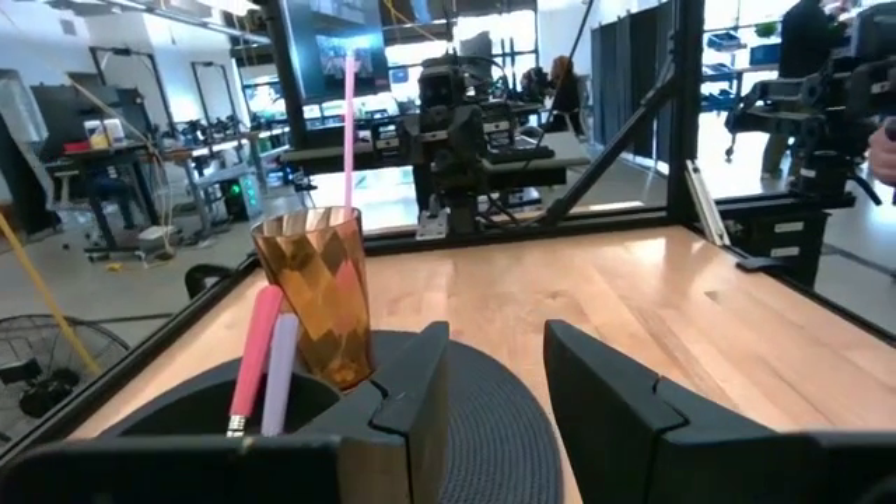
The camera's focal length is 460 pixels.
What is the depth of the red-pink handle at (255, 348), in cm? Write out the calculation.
Actual span: about 9.3 cm
Edges: (237, 415), (272, 286)
Apparent span = sqrt((272 - 237)^2 + (415 - 286)^2) = 134 px
Depth = focal length * actual span / apparent span = 460 * 9.3 / 134 = 31.9 cm
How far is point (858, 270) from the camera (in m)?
2.322
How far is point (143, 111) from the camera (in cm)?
408.6
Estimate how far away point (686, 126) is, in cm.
69.9
